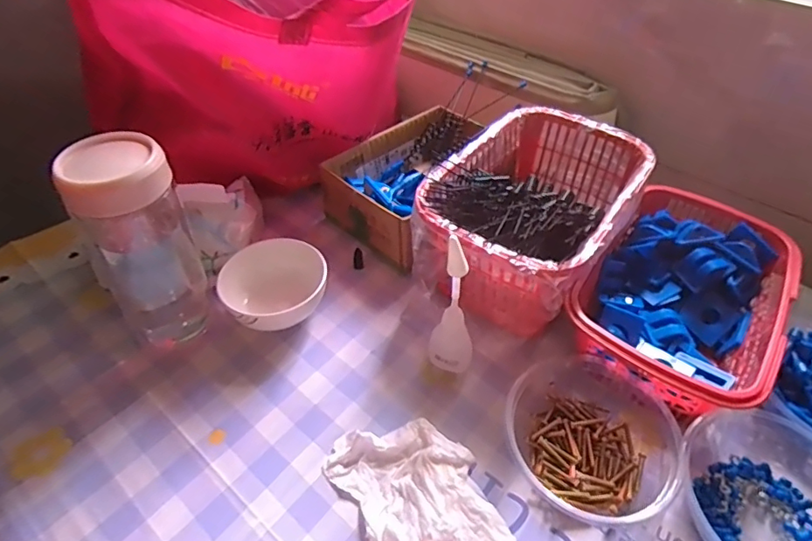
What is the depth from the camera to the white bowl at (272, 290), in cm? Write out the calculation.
Edges: (215, 285), (326, 284)
Actual size across the view ≈ 9.8 cm
Size in pixels = √((326 - 215)² + (285 - 284)²) = 111 px
Focal length ≈ 510 px
Distance = focal length × actual size / size in pixels = 510 × 9.8 / 111 = 45.0 cm
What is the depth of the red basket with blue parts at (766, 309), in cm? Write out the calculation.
Edges: (589, 268), (773, 389)
Actual size across the view ≈ 18.8 cm
Size in pixels = √((773 - 589)² + (389 - 268)²) = 220 px
Distance = focal length × actual size / size in pixels = 510 × 18.8 / 220 = 43.6 cm
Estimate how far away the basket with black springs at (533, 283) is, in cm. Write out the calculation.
Edges: (613, 126), (468, 312)
Actual size across the view ≈ 22.6 cm
Size in pixels = √((613 - 468)² + (312 - 126)²) = 236 px
Distance = focal length × actual size / size in pixels = 510 × 22.6 / 236 = 48.8 cm
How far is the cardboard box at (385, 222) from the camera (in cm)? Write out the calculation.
Edges: (442, 106), (392, 264)
Actual size across the view ≈ 18.2 cm
Size in pixels = √((442 - 392)² + (264 - 106)²) = 166 px
Distance = focal length × actual size / size in pixels = 510 × 18.2 / 166 = 55.9 cm
